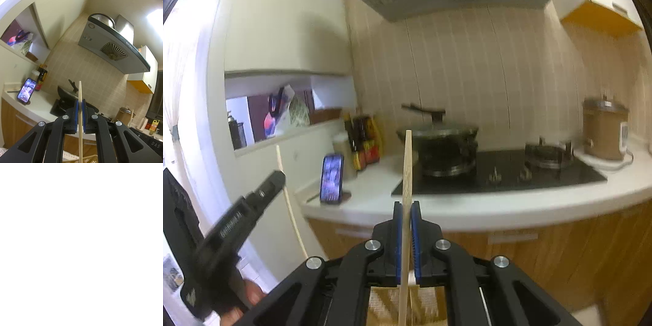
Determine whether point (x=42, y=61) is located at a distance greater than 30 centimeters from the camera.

yes

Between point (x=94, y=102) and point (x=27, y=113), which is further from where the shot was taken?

point (x=94, y=102)

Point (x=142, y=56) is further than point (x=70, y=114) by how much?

53.0 centimeters

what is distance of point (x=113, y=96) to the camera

110.2 centimeters

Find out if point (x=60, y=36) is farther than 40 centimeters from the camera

yes

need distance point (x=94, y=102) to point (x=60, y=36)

102.8 centimeters

